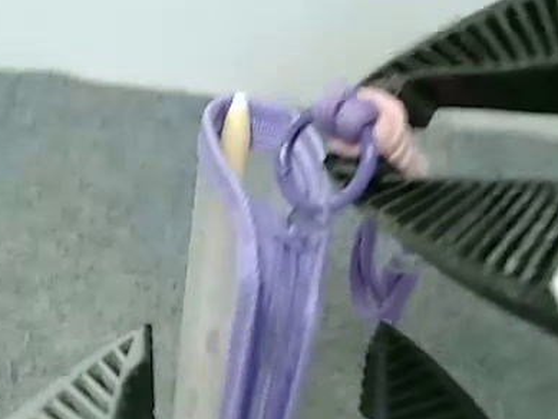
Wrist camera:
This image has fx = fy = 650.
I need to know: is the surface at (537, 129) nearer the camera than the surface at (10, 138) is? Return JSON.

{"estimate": false}

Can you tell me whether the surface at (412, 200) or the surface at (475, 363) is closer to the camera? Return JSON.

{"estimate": "surface at (412, 200)"}

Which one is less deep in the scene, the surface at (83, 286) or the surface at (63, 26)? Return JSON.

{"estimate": "surface at (83, 286)"}

